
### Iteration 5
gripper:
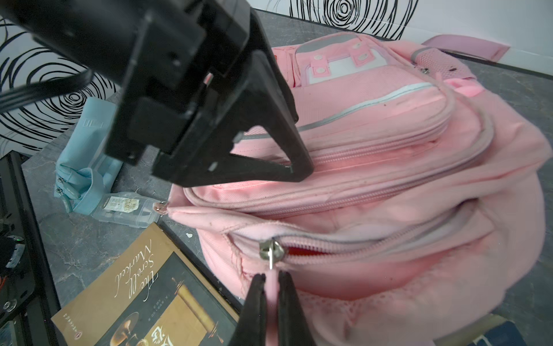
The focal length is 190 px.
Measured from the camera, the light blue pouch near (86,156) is 33.6 centimeters away.

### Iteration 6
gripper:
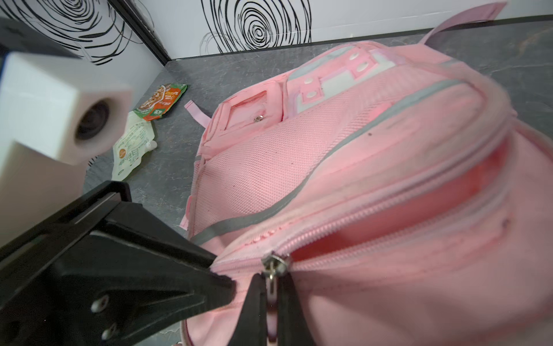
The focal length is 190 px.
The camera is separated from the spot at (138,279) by 9.0 centimeters.
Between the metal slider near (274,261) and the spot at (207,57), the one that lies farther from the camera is the spot at (207,57).

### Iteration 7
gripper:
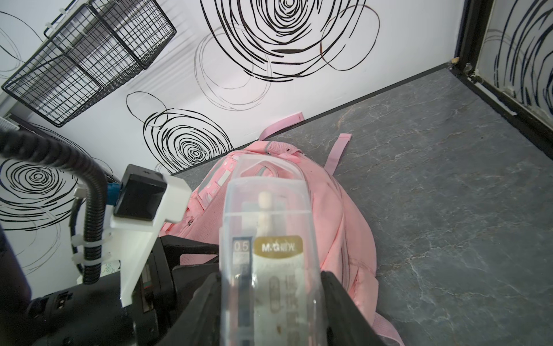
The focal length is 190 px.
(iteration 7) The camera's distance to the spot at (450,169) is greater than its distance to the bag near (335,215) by 5.9 centimeters.
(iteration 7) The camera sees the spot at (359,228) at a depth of 25.6 centimeters.
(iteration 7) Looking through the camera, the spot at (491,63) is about 38.0 centimeters away.
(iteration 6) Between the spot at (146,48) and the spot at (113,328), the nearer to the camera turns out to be the spot at (113,328).
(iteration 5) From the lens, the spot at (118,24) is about 6.7 centimeters away.
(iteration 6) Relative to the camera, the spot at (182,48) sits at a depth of 68.9 centimeters.
